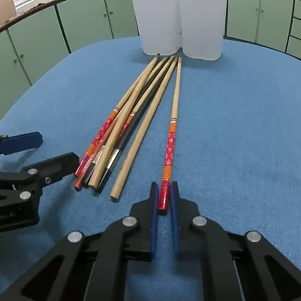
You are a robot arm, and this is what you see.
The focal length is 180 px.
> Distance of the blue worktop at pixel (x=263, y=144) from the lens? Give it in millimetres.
Roughly 139 mm from the viewpoint.
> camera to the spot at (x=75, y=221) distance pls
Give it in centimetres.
12.4 cm.
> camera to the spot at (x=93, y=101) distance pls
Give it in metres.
Its depth is about 0.218 m.
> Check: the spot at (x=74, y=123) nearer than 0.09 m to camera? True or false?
false
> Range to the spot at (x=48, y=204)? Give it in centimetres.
About 13.6 cm from the camera.
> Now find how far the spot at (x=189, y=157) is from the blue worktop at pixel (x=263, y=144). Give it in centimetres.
Around 7.3 cm, point to point.
